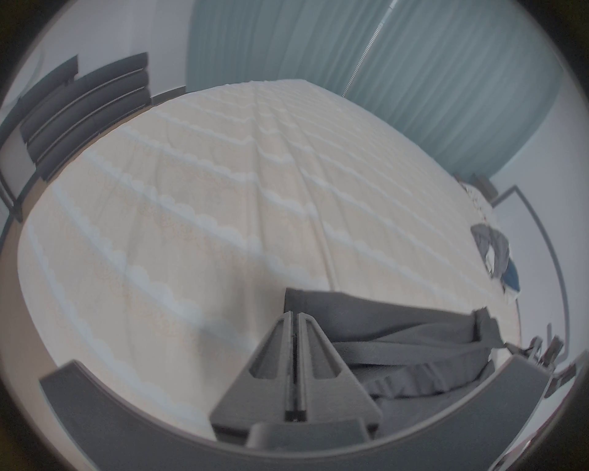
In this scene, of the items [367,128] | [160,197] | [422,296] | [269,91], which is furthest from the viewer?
[367,128]

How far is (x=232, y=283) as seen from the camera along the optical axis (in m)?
0.13

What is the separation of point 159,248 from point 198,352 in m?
0.10

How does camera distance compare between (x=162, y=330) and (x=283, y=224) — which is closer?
(x=162, y=330)

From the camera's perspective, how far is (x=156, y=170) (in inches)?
6.23

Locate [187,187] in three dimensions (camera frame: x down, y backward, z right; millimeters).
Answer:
(-56, -161, -125)

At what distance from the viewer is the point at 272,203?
18.4 cm

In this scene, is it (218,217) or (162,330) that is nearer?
(162,330)

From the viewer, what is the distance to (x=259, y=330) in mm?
116

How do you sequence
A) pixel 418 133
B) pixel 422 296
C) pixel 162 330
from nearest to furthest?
pixel 162 330
pixel 422 296
pixel 418 133

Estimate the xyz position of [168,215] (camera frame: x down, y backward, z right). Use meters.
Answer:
(-0.020, -0.137, -0.129)

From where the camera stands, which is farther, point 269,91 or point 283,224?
point 269,91

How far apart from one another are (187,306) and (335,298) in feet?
0.40

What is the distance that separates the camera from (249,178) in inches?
7.51

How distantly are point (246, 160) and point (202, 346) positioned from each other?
0.22 m

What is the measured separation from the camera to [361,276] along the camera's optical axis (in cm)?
17.2

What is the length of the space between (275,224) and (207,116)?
289mm

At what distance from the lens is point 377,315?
0.451 ft

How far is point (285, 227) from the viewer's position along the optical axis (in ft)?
0.57

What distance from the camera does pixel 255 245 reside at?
5.92 inches

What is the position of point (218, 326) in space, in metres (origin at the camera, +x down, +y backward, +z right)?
(0.071, -0.107, -0.059)

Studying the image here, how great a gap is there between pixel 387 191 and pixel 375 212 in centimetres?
9.7

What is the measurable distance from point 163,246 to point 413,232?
369 mm
